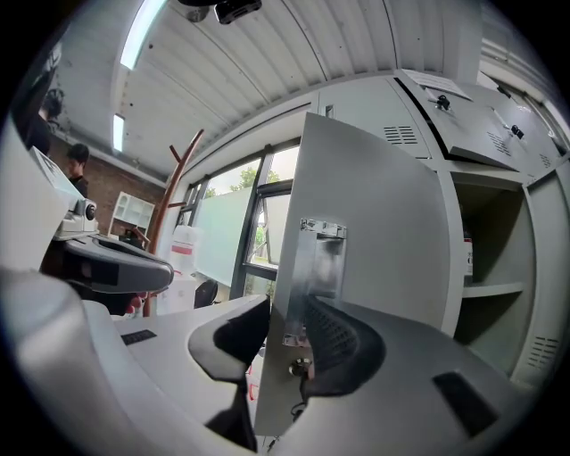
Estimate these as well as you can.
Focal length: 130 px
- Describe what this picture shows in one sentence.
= A fisheye view from a gripper shows its dark fingers at the edge of a grey metal locker door, with windows, a brown wooden stand and people in the room behind.
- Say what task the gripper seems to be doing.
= It seems to be opening or closing a metal locker door.
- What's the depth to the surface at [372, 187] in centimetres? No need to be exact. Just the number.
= 12
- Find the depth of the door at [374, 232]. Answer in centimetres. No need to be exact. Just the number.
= 12
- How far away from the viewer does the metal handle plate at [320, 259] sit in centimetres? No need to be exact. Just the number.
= 11
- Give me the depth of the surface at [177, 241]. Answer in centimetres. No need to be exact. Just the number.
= 107
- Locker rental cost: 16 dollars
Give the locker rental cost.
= 16 dollars
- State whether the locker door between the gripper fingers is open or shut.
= The locker door is open.
